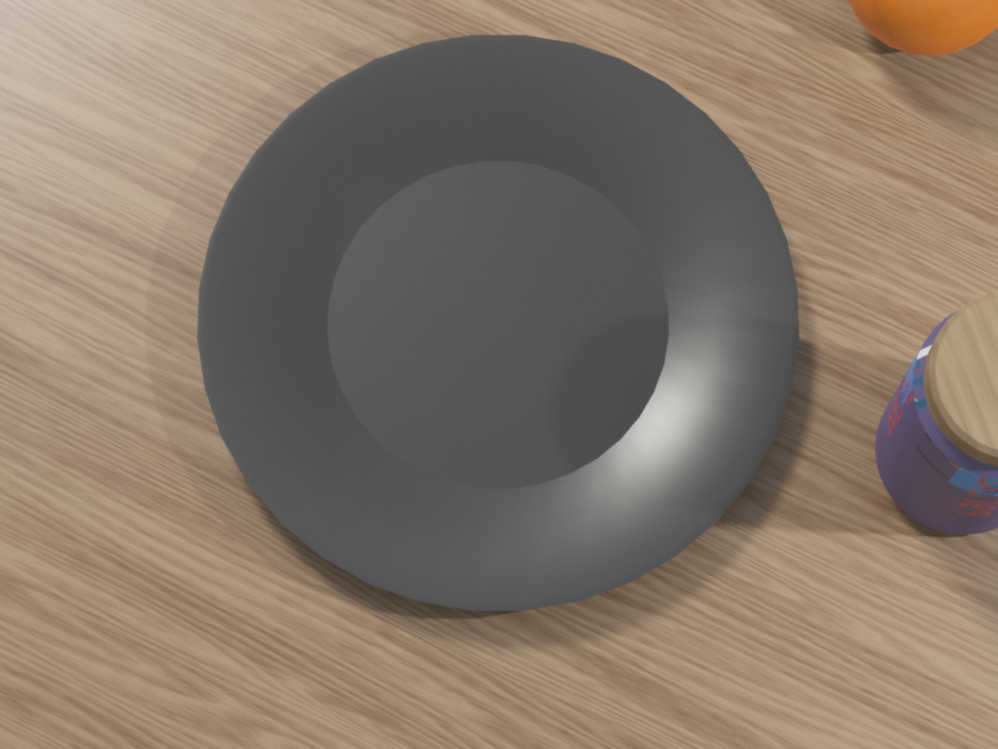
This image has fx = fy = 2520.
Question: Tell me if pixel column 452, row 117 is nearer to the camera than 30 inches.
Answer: no

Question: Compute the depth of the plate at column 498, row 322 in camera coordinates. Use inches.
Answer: 38.4 inches

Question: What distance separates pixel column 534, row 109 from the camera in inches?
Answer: 39.0 inches

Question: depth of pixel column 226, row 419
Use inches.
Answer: 37.5 inches

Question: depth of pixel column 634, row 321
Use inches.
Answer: 38.4 inches

